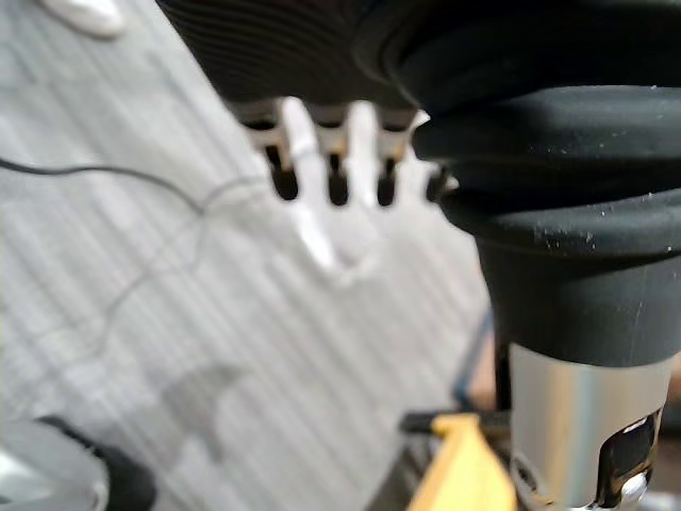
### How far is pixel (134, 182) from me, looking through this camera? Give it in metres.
0.601 metres

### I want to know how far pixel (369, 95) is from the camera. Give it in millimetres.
96 millimetres

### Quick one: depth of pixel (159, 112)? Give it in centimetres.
66.8 centimetres

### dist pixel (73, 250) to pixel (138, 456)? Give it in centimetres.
33.2 centimetres

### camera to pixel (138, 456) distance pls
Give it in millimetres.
477 millimetres

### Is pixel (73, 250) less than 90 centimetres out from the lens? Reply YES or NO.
YES

